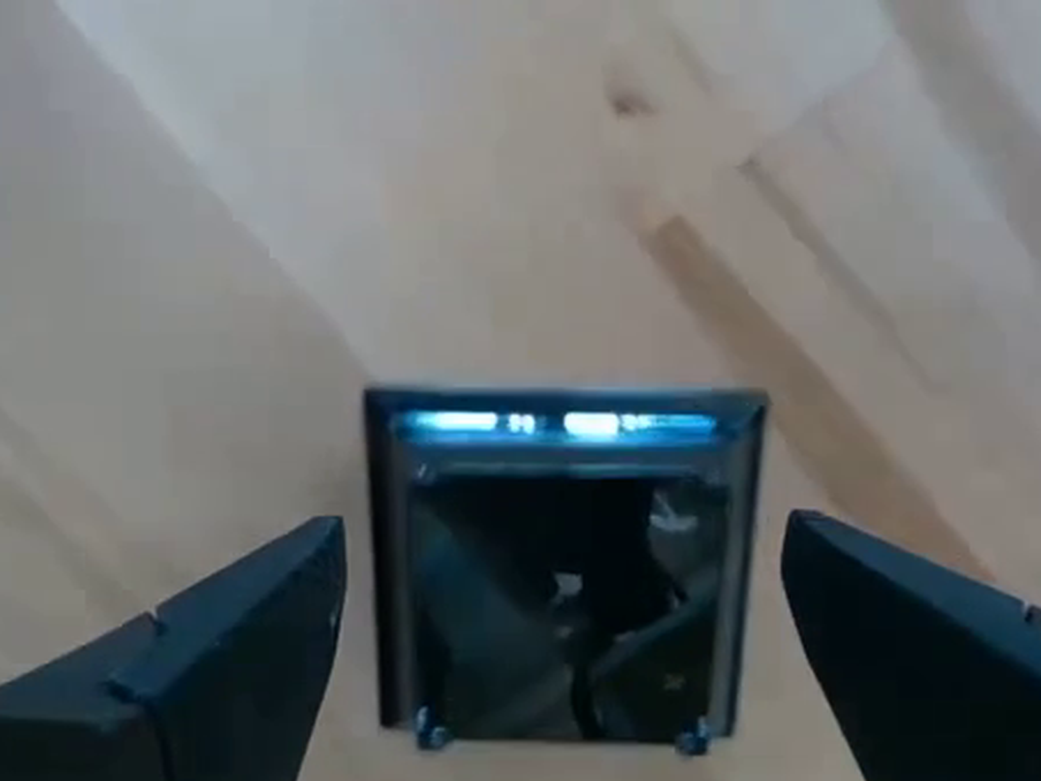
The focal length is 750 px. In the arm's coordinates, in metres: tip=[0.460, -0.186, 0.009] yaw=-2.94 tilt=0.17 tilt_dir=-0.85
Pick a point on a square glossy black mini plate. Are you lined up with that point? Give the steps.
Square glossy black mini plate: pixel (560, 623)
Spot straight below the gripper: (576, 536)
Gap right in the image: about -0.002 m
Gap up in the image: about -0.015 m
Image right, in the arm's axes = (cos(yaw), sin(yaw)) = (cos(-2.94), sin(-2.94)) = (-0.980, -0.200)
Image up, in the arm's axes = (-sin(yaw), cos(yaw)) = (0.200, -0.980)
Move = gap right * image right + gap up * image up = -0.002 * (-0.980, -0.200) + (-0.015) * (0.200, -0.980) = (-0.001, 0.015) m
Target = tip + move = (0.460, -0.186) + (-0.001, 0.015) = (0.459, -0.171) m
Distance to move = sqrt((-0.001)^2 + 0.015^2) = 0.015 m
Lined up (within 0.02 m)? 0.015 < 0.02, so yes
